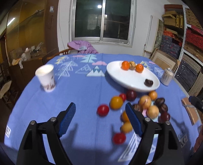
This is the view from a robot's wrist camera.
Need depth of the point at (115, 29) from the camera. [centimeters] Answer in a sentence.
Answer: Along the camera's viewing axis, the point at (115, 29) is 120.1 centimeters out.
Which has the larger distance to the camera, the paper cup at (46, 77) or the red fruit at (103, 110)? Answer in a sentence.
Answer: Looking at the paper cup at (46, 77) and the red fruit at (103, 110), the one further back is the paper cup.
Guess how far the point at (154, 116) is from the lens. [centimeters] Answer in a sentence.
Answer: From where the picture was taken, the point at (154, 116) is about 17.3 centimeters away.
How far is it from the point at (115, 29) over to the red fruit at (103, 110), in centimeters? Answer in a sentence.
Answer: Taking depth into account, the point at (115, 29) and the red fruit at (103, 110) are 150.4 centimeters apart.
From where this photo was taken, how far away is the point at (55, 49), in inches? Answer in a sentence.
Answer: Seen from the camera, the point at (55, 49) lies at a depth of 43.1 inches.
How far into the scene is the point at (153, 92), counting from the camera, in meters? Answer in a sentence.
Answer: The distance between the lens and the point at (153, 92) is 0.237 meters.
